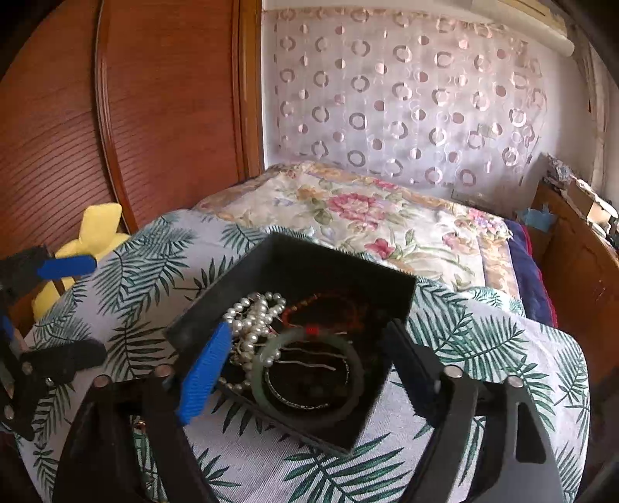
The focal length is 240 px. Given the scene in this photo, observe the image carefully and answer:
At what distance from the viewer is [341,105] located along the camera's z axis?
5.331 feet

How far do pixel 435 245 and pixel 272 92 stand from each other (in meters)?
1.941

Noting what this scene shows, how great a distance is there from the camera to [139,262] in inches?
10.56

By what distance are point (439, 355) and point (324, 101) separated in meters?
2.045

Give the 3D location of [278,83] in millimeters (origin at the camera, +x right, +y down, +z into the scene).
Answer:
(-265, -1583, 1685)

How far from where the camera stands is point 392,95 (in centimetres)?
141.0

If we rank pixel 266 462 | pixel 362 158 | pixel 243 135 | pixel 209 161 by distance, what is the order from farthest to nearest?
pixel 362 158 → pixel 243 135 → pixel 209 161 → pixel 266 462

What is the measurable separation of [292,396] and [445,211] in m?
1.147

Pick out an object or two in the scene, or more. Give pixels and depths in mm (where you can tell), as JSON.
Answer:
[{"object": "leaf-print cloth", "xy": [128, 279], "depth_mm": 243}, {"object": "green bangle", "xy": [267, 354]}, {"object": "pearl necklace", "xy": [255, 317]}, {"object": "wooden wardrobe", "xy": [163, 116], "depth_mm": 681}, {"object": "floral quilt", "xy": [348, 209], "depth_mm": 969}, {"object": "black open box", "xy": [337, 271], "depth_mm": 188}]

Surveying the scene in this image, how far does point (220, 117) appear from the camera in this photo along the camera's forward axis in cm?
95.7

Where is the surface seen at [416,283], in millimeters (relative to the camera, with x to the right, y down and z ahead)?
(76, 16, 156)

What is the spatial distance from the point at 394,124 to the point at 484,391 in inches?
76.76

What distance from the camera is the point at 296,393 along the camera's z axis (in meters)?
0.137

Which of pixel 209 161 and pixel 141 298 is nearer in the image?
pixel 141 298

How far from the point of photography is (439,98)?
4.119 feet

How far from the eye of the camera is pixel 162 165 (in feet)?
2.552

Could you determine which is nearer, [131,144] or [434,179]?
[131,144]

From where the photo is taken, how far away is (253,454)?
11.6cm
